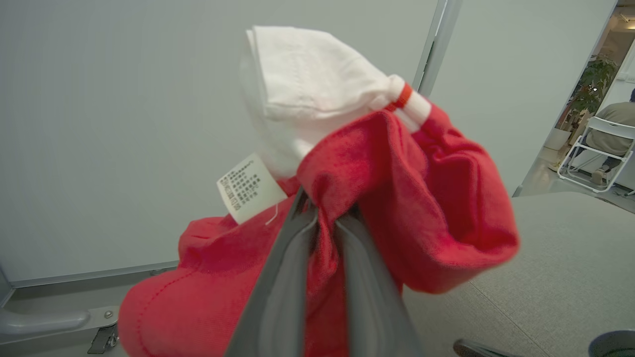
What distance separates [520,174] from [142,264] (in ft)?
5.350

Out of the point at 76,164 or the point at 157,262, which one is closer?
the point at 76,164

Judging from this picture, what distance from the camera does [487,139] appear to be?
3.139ft

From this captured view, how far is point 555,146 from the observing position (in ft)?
12.355

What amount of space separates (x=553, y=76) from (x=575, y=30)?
0.181 metres

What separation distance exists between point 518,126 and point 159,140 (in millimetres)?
1303

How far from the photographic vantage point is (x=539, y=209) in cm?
65.0

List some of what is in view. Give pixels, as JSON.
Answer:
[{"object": "white chair", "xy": [605, 149]}, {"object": "red garment", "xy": [397, 198]}]

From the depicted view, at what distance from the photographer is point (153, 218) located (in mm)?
540

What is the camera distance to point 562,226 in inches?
22.05

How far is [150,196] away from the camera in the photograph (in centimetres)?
51.6

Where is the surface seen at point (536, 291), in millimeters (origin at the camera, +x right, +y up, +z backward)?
(346, -192, -368)

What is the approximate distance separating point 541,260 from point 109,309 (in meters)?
0.851

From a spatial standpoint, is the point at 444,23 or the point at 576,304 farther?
the point at 444,23

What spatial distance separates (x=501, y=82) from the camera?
0.841 metres

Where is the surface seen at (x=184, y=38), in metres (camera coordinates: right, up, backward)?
(-0.235, 0.234, -0.419)

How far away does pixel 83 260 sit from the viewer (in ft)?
1.676

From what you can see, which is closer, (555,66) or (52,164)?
(52,164)
